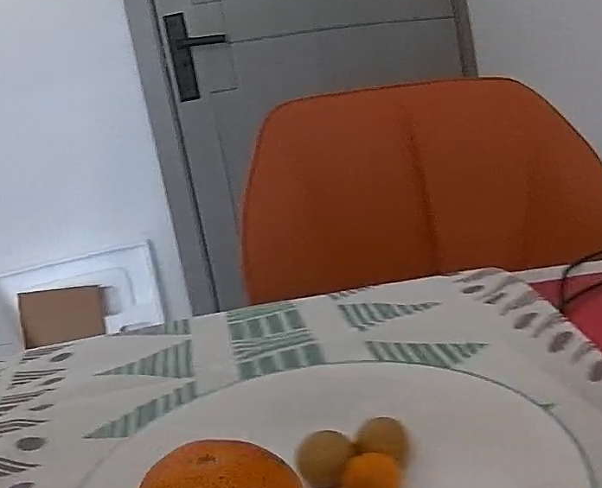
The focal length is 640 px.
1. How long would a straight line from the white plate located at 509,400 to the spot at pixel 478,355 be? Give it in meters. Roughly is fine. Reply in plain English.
~0.12m
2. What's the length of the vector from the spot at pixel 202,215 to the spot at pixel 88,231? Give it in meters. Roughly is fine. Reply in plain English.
About 0.31m.
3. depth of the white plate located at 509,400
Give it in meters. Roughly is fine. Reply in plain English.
Close to 0.27m.
